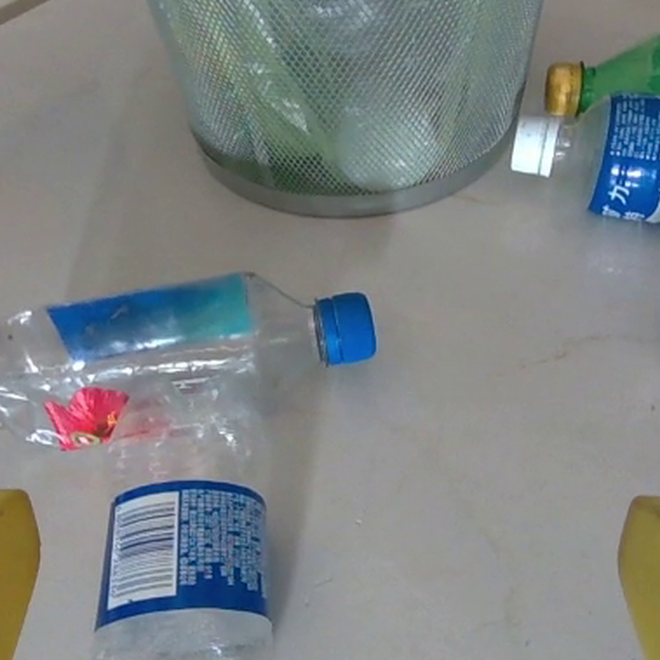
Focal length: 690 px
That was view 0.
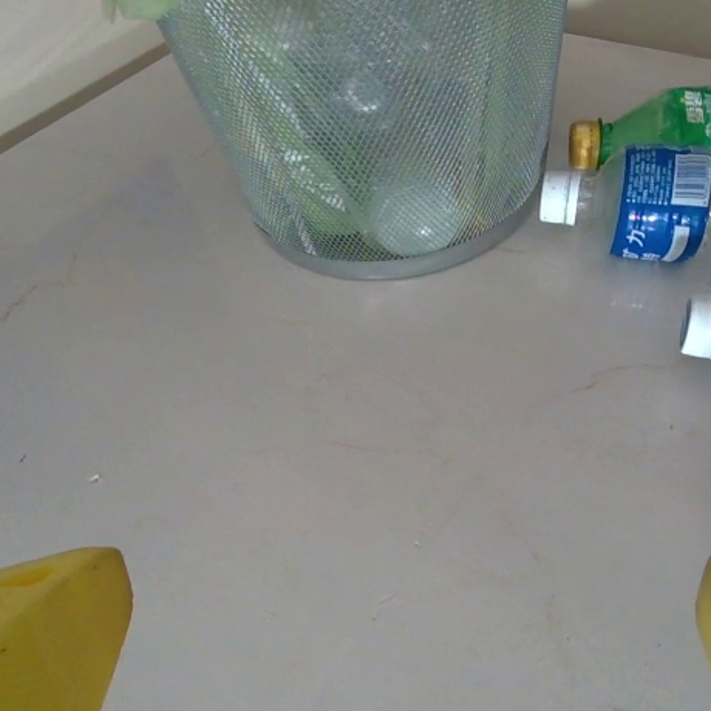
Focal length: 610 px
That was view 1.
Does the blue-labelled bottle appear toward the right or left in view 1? right
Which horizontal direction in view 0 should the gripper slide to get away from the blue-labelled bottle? right
